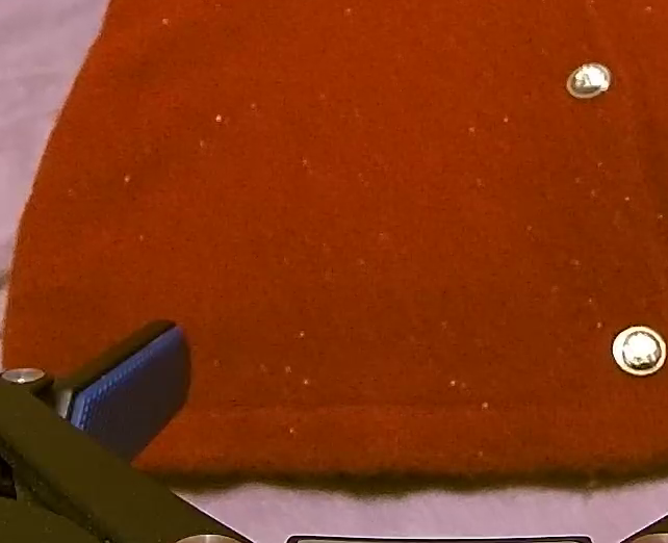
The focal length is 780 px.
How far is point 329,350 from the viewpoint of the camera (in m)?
0.262

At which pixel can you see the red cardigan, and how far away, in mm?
(486, 120), 294 mm

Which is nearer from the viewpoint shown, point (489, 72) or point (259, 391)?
point (259, 391)

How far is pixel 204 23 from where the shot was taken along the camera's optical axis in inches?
13.30

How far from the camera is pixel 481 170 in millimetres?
284

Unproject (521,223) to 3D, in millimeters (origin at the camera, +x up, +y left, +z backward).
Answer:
(17, -67, -272)

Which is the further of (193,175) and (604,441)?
(193,175)

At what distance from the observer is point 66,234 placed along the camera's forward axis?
287mm

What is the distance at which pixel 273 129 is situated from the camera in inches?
12.01

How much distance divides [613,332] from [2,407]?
0.689 ft

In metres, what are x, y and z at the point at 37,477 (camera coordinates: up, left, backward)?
(-0.024, 0.033, -0.081)

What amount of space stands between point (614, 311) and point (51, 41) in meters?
0.310

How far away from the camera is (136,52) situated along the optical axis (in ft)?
1.082

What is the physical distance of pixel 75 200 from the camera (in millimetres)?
294

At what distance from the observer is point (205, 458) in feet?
0.833

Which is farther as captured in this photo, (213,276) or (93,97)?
(93,97)

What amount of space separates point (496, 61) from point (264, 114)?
99 millimetres

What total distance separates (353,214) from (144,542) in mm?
219
